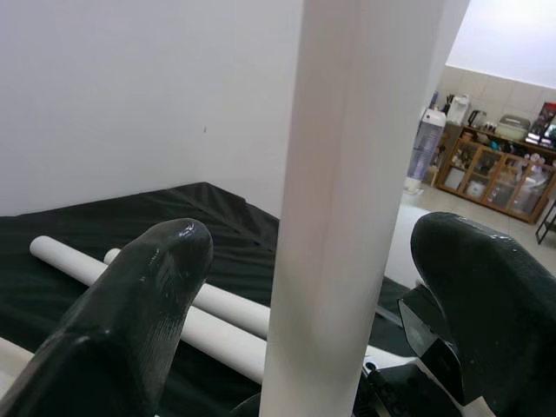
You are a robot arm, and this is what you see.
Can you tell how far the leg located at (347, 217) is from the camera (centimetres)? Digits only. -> 8.5
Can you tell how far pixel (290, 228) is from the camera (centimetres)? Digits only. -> 9.1
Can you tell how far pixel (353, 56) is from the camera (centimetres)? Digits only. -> 7.2
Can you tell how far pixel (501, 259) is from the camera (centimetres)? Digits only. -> 6.9
